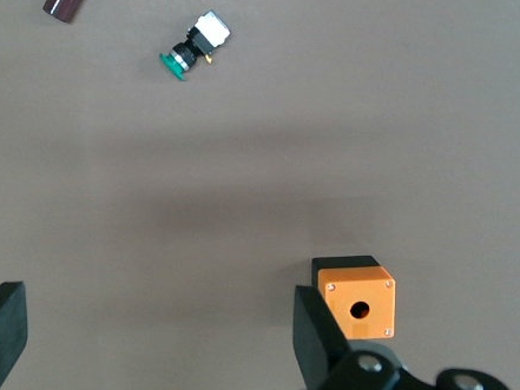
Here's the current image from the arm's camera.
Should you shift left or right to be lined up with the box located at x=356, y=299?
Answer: Should be right.
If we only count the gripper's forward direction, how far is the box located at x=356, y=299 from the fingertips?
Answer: About 318 millimetres along the axis.
